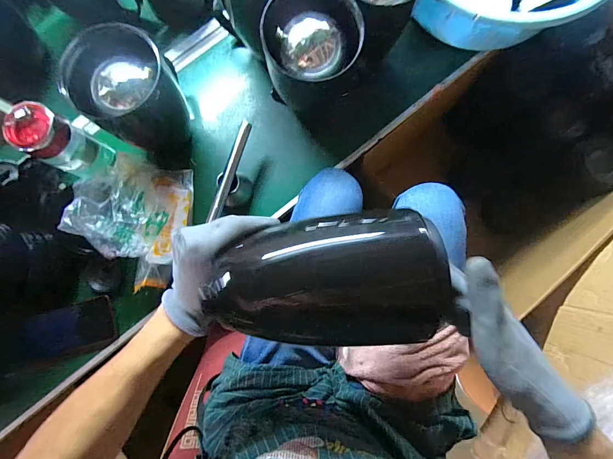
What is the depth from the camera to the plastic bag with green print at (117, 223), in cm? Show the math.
Edge pixels: (179, 170), (135, 293)
True span parallel to the image plane: about 19.8 cm
Span in the image = sqrt((179 - 135)^2 + (293 - 170)^2) = 131 px
Focal length: about 330 px
Depth = focal length * true span / span in the image = 330 * 19.8 / 131 = 49.9 cm
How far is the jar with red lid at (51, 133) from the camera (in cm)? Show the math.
Edge pixels: (0, 111), (115, 162)
True span parallel to the image plane: about 18.5 cm
Span in the image = sqrt((115 - 0)^2 + (162 - 111)^2) = 126 px
Depth = focal length * true span / span in the image = 330 * 18.5 / 126 = 48.5 cm
